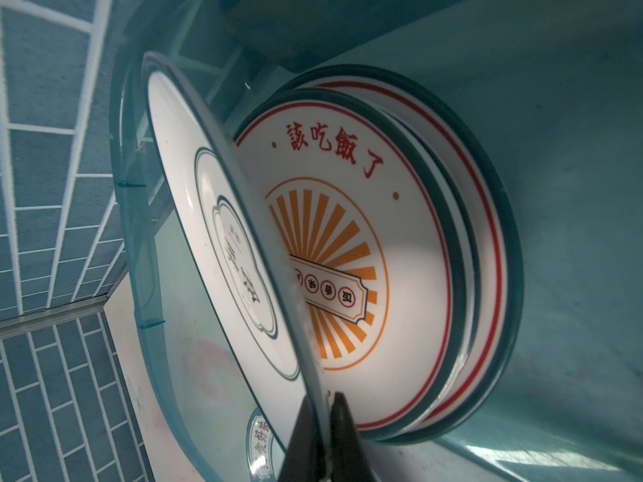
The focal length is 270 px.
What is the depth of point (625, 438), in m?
0.108
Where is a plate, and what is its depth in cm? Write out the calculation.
Position in the image: (356, 199)
Endpoints: (311, 89), (429, 410)
Span in pixels = √((429 − 311)² + (410 − 89)²) = 342 px
True span ≈ 14.1 cm
Depth = focal length × true span ÷ span in pixels = 270 × 14.1 ÷ 342 = 11.1 cm
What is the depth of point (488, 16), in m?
0.109
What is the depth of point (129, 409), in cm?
67.4
